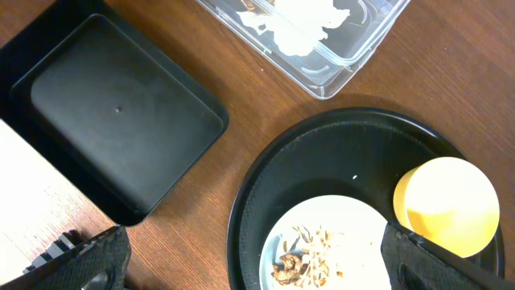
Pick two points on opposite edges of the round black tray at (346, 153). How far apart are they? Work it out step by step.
Actual span ≈ 31.0 cm
Opposite edges: (227, 232), (430, 129)
Span in the image = sqrt((430 - 227)^2 + (232 - 129)^2) = 228 px
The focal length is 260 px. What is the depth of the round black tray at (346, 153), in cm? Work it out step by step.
Distance = focal length * actual span / span in the image = 260 * 31.0 / 228 = 35.4 cm
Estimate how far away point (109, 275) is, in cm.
8.3
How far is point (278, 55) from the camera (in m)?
0.372
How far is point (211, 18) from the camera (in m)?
0.380
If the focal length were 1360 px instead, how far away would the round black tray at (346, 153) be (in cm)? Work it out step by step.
Distance = focal length * actual span / span in the image = 1360 * 31.0 / 228 = 184.9 cm
